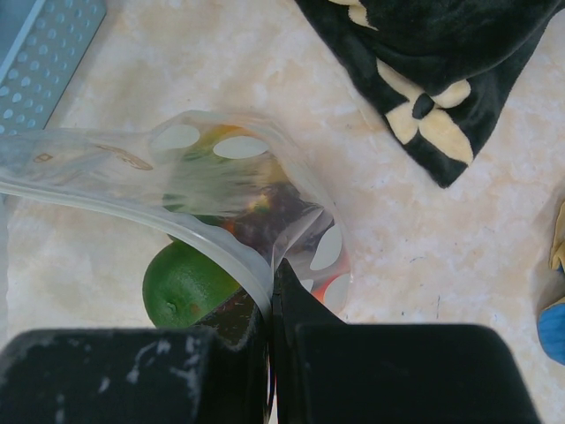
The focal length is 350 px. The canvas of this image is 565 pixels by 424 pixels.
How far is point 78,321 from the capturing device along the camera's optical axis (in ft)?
1.078

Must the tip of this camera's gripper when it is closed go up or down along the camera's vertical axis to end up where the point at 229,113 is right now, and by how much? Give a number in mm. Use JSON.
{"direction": "up", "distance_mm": 121}

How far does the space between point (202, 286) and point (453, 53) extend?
29.0 cm

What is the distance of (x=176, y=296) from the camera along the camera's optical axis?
219mm

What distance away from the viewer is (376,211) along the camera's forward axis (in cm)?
35.7

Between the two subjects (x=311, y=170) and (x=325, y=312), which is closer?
(x=325, y=312)

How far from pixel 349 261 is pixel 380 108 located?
0.155 metres

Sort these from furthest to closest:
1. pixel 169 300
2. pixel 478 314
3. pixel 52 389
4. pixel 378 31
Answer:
pixel 478 314 > pixel 378 31 > pixel 169 300 > pixel 52 389

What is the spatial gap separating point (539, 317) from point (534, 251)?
0.070 m

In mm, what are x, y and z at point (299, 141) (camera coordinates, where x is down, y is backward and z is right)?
(-74, -351, 17)

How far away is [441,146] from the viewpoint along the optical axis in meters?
0.354

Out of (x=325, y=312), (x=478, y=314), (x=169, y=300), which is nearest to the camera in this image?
(x=325, y=312)

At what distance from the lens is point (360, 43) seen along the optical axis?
341 millimetres

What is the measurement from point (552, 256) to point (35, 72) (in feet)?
1.724

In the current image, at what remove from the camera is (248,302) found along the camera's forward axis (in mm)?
94

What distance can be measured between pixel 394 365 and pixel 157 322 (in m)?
0.222

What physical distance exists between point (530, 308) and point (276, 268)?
37.2 centimetres

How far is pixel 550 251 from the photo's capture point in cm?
37.2

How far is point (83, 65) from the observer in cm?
33.3

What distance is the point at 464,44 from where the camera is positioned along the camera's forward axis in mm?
297

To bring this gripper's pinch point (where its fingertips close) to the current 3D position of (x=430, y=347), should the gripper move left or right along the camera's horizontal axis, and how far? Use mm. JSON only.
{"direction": "right", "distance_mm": 18}

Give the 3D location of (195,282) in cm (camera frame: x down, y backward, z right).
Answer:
(4.3, -21.9, -5.5)

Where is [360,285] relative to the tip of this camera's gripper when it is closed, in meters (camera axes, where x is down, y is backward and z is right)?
(0.052, -0.205, 0.084)

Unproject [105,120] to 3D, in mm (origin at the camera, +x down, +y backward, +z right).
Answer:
(-92, -335, -173)

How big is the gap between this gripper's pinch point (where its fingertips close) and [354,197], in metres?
0.223

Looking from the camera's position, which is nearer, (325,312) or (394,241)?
(325,312)

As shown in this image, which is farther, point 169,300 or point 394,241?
point 394,241
